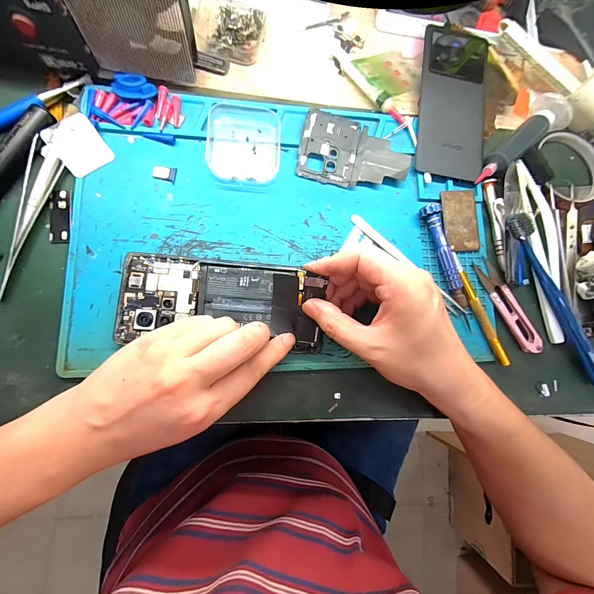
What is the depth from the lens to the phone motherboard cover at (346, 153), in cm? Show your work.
Edges: (300, 140), (408, 170)
Actual size across the view ≈ 10.7 cm
Apparent size = √((408 − 300)² + (170 − 140)²) = 112 px
Focal length ≈ 270 px
Depth = focal length × actual size ÷ apparent size = 270 × 10.7 ÷ 112 = 25.8 cm
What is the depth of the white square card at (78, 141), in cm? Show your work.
Edges: (60, 121), (96, 170)
Actual size across the view ≈ 5.0 cm
Apparent size = √((96 − 60)² + (170 − 121)²) = 61 px
Depth = focal length × actual size ÷ apparent size = 270 × 5.0 ÷ 61 = 22.1 cm
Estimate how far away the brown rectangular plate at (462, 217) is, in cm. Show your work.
Edges: (457, 190), (464, 252)
Actual size across the view ≈ 6.1 cm
Apparent size = √((464 − 457)² + (252 − 190)²) = 62 px
Depth = focal length × actual size ÷ apparent size = 270 × 6.1 ÷ 62 = 26.6 cm
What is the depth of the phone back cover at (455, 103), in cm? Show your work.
Edges: (451, 26), (441, 177)
Actual size across the view ≈ 15.5 cm
Apparent size = √((451 − 441)² + (177 − 26)²) = 151 px
Depth = focal length × actual size ÷ apparent size = 270 × 15.5 ÷ 151 = 27.7 cm
